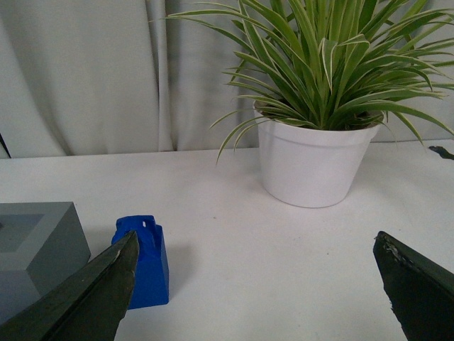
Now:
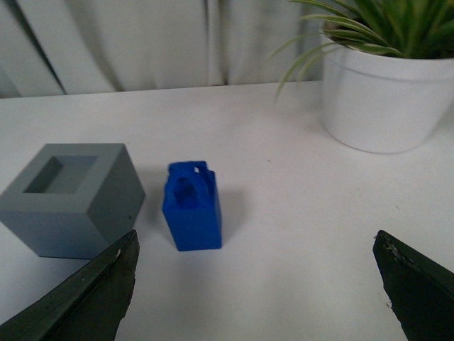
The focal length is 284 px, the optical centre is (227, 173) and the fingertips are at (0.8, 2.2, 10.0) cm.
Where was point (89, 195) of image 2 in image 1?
[31, 251]
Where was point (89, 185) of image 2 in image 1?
[31, 242]
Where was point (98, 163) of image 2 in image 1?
[44, 221]
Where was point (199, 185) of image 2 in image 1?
[146, 237]
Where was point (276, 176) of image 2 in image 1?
[221, 232]
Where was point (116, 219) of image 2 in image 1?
[58, 278]
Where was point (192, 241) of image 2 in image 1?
[137, 297]
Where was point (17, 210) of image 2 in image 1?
out of view
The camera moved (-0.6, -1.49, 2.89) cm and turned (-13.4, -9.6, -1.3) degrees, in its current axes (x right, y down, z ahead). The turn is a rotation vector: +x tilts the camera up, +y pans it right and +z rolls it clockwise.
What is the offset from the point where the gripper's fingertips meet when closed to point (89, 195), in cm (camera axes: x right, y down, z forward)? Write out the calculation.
Match in image 1: (31, 251)
Lens distortion: small, but there's too little parallax to triangulate reliably
Depth ≈ 24.2 cm
Right of the camera = (x − centre x) × depth ÷ focal length = (89 − 227) × 24.2 ÷ 284 = -11.8 cm
Down from the camera = (y − centre y) × depth ÷ focal length = (195 − 173) × 24.2 ÷ 284 = 1.9 cm
From the fingertips = (right, down, depth) − fingertips = (-11.8, 1.9, 24.2) − (0.8, 2.2, 10.0) = (-12.6, -0.3, 14.2) cm
Between the fingers? no
